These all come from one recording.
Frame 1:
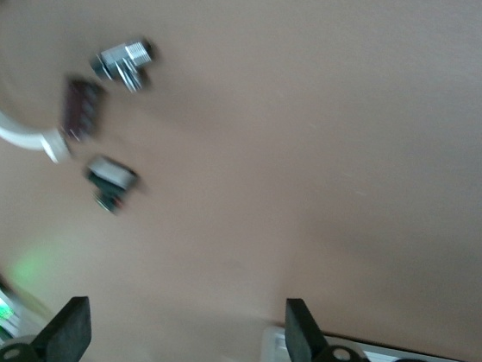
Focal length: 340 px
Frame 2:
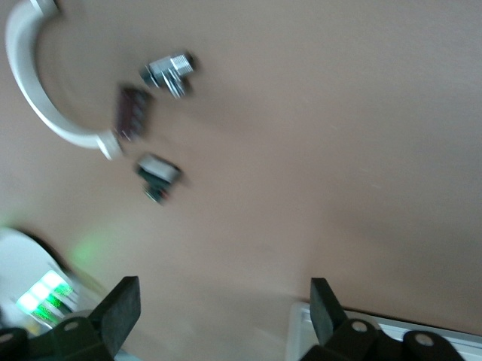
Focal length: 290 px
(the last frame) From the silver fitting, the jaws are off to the right as seen in the photo.
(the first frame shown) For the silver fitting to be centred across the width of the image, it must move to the right.
